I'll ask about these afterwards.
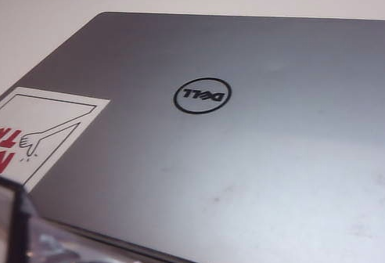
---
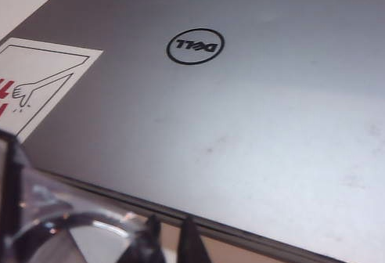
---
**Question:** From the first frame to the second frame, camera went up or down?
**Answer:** down

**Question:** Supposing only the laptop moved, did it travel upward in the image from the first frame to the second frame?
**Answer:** yes

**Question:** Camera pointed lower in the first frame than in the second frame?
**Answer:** no

